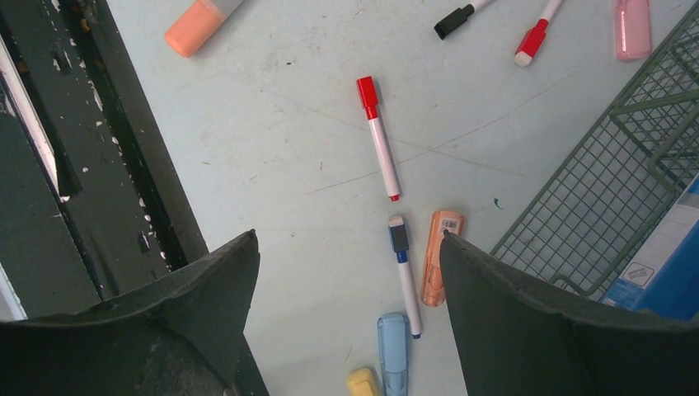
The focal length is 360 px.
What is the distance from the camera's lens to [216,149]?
294 millimetres

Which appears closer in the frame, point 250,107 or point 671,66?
point 250,107

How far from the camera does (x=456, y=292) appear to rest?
0.413 ft

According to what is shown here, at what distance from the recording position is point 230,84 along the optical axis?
0.954 feet

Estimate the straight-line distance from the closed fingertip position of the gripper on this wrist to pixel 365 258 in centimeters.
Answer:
16.7

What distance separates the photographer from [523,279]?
0.09 m

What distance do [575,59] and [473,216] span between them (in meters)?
0.17

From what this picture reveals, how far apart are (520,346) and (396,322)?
240 mm

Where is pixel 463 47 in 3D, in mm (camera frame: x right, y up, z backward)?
(96, 130, -305)

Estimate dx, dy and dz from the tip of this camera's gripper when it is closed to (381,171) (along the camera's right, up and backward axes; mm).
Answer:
(26, 40, -158)

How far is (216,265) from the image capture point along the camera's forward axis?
4.08 inches

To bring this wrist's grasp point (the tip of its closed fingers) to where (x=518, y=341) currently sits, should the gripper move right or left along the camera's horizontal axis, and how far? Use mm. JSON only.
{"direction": "right", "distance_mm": 39}

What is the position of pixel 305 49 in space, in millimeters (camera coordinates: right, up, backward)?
(-39, 123, -294)

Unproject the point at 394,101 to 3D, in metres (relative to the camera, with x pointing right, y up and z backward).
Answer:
(0.036, 0.083, -0.303)

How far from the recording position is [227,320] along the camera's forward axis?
0.353 feet

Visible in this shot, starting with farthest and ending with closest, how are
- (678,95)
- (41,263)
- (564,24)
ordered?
(564,24) > (41,263) > (678,95)

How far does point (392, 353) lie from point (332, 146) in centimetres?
18.6

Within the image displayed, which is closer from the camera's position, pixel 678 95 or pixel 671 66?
pixel 678 95

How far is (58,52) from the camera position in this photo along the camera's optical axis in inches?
10.84

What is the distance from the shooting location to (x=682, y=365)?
0.04 metres

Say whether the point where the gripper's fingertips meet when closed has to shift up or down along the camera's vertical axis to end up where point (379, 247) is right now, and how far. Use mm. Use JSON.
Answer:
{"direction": "down", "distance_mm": 26}

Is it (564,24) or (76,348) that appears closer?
(76,348)

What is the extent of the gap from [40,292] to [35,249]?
0.04 meters

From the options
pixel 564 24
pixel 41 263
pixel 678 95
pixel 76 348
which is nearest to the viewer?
pixel 76 348

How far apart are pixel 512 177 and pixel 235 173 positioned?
242 millimetres

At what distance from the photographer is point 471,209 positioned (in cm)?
31.7

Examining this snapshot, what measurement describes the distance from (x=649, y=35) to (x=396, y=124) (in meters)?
0.23
